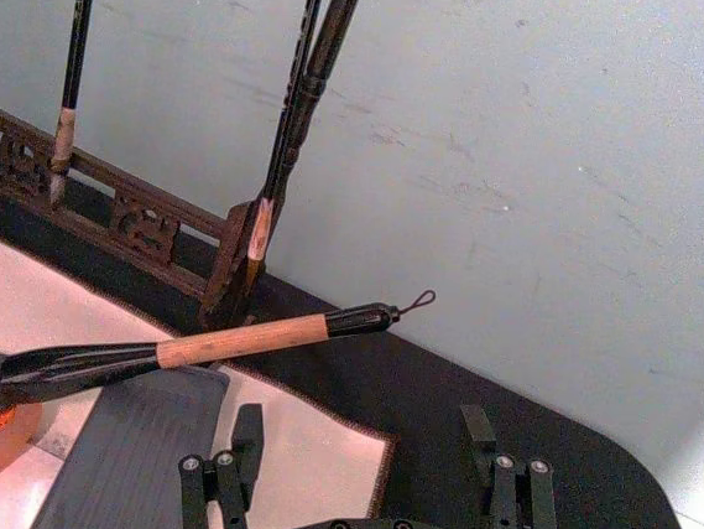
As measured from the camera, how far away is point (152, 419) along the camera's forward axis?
23.3cm

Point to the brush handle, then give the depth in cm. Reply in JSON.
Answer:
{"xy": [230, 341], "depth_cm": 23.1}

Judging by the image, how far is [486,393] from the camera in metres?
0.441

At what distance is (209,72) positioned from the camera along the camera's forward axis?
1.435 ft

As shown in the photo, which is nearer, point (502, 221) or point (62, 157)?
point (62, 157)

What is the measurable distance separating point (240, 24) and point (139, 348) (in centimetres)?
30.9

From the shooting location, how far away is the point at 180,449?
0.747 feet

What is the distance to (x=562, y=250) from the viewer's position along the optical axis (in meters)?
0.417

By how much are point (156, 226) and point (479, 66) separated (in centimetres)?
27.0

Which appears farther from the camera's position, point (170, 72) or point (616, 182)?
point (170, 72)

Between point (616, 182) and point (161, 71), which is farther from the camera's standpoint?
point (161, 71)

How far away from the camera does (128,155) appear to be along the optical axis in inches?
19.25

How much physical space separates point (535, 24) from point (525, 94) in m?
0.050

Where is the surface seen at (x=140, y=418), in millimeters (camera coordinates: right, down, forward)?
(-102, 74, 231)

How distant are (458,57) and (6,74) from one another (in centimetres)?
45.5

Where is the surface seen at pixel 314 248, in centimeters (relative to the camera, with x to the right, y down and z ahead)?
(-3.6, -1.6, 47.2)

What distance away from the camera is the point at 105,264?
380 mm

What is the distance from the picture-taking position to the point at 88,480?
0.676 ft
